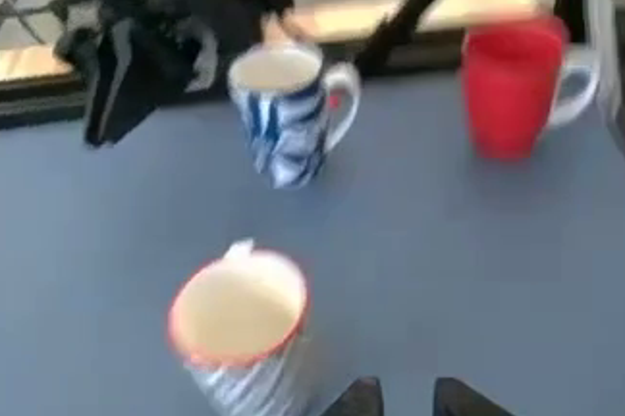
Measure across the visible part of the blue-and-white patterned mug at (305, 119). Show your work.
True size ≈ 11.3 cm
Edges: (280, 44), (321, 164)
Size in the image = √((321 - 280)² + (164 - 44)²) = 127 px
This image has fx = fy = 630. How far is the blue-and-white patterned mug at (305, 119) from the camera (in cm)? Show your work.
Depth = focal length × true size / size in the image = 630 × 11.3 / 127 = 56.1 cm
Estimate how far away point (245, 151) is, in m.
0.647
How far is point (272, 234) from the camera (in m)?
0.567
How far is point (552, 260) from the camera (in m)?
0.515
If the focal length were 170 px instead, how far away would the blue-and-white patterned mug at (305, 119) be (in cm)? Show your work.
Depth = focal length × true size / size in the image = 170 × 11.3 / 127 = 15.1 cm
